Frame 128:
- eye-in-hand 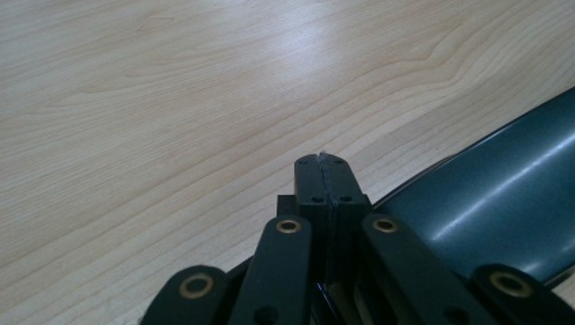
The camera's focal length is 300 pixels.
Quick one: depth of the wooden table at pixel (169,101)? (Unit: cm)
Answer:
20.0 cm
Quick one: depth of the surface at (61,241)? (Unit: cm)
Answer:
14.9 cm
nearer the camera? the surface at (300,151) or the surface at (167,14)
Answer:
the surface at (300,151)
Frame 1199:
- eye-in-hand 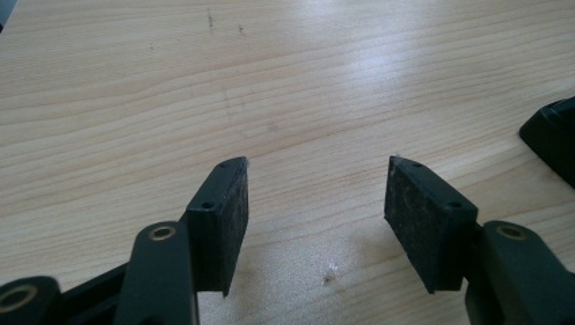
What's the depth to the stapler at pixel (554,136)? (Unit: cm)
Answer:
13.8 cm
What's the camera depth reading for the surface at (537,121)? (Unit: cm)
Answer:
14.4 cm
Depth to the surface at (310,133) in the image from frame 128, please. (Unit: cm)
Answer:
18.2 cm
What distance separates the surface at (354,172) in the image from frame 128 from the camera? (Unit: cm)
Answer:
16.6 cm
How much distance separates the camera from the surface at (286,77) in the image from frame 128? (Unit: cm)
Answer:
21.0 cm
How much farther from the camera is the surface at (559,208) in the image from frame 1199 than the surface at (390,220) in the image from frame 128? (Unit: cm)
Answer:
5.2 cm
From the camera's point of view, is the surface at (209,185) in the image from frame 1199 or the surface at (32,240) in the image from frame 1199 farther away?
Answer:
the surface at (32,240) in the image from frame 1199
